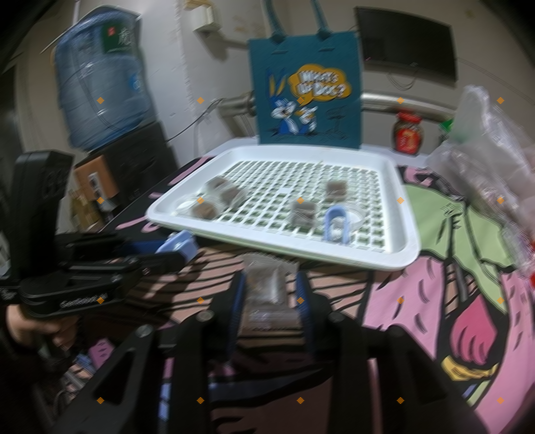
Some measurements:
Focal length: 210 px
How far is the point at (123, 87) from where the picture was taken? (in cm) 31.9 cm
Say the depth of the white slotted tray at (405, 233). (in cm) 15.5 cm
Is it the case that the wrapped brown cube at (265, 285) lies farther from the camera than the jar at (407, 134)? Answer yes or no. no
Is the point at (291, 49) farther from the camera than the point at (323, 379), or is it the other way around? the point at (291, 49)
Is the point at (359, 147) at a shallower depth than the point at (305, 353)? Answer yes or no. no
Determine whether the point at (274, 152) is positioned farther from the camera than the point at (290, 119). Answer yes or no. no
